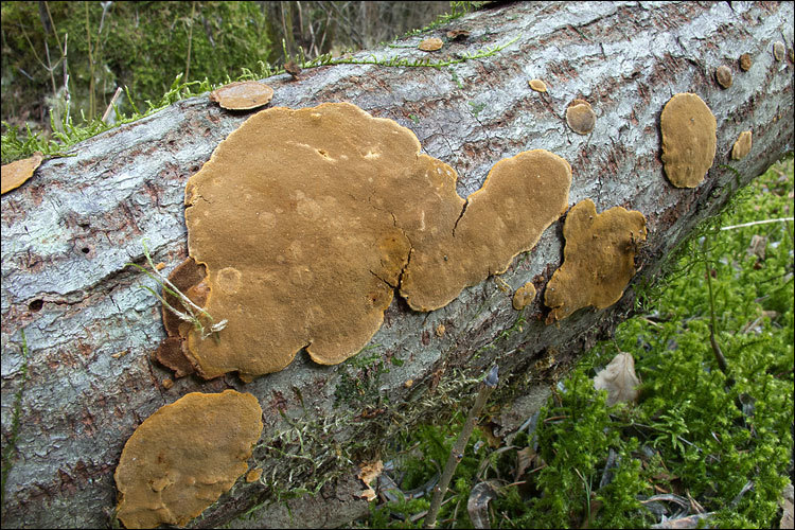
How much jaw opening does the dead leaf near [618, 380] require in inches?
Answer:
1.0
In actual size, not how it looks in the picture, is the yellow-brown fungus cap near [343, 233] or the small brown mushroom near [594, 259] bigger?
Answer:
yellow-brown fungus cap
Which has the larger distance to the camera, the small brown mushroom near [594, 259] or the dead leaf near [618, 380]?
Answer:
dead leaf
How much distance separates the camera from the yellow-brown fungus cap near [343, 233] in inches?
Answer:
8.0
